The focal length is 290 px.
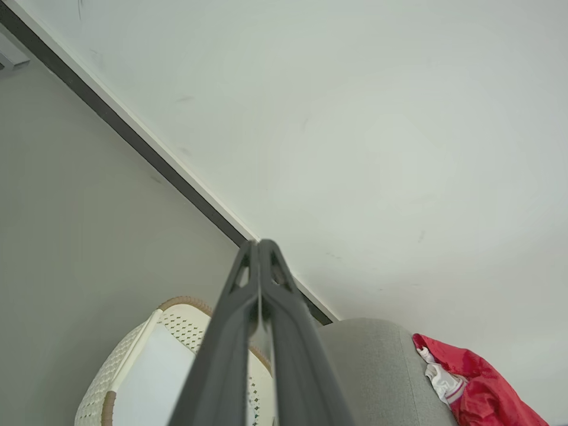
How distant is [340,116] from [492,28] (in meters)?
0.29

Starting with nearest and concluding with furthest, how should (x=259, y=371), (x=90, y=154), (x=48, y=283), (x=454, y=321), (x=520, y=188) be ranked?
(x=48, y=283) < (x=259, y=371) < (x=90, y=154) < (x=520, y=188) < (x=454, y=321)

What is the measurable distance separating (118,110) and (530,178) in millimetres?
941

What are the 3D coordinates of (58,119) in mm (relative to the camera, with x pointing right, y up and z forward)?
(-479, 202, 560)

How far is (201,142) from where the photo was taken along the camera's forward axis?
686mm

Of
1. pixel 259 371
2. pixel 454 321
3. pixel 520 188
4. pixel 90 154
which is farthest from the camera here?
pixel 454 321

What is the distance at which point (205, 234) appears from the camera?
774 millimetres

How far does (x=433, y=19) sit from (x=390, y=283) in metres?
0.67

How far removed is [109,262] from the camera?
1.674 feet

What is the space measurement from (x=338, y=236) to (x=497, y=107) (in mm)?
436

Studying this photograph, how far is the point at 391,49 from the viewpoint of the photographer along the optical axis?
554 mm

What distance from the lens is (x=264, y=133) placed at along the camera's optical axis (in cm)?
66.1

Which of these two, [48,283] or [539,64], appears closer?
[48,283]

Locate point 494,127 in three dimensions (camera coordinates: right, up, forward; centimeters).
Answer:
(42.2, 17.2, 61.9)

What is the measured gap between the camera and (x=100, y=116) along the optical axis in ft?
2.15

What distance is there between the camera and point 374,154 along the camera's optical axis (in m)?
0.67

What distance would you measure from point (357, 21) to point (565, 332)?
44.69 inches

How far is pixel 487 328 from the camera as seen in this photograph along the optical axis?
97.3 cm

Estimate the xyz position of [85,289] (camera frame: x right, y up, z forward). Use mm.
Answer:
(-341, -131, 451)

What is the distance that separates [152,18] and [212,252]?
53.9cm

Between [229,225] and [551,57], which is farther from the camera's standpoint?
[229,225]

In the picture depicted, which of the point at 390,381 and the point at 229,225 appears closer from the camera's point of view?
the point at 390,381

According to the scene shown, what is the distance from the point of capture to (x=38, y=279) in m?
0.40
